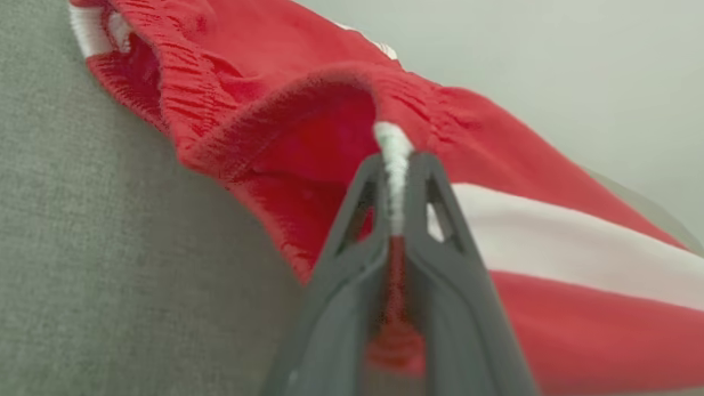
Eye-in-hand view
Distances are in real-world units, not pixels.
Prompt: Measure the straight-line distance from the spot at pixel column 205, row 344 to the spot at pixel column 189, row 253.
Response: roughly 3.0 centimeters

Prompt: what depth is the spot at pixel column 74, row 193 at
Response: roughly 16.6 centimeters

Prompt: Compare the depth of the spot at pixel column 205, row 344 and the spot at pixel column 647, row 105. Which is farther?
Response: the spot at pixel column 647, row 105

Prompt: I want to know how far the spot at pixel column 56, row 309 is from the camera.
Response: roughly 14.3 centimeters

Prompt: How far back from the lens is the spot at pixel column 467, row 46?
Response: roughly 55.7 centimeters

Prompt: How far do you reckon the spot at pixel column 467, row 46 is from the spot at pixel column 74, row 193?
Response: roughly 46.8 centimeters

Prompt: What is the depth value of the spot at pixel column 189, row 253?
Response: roughly 17.6 centimeters

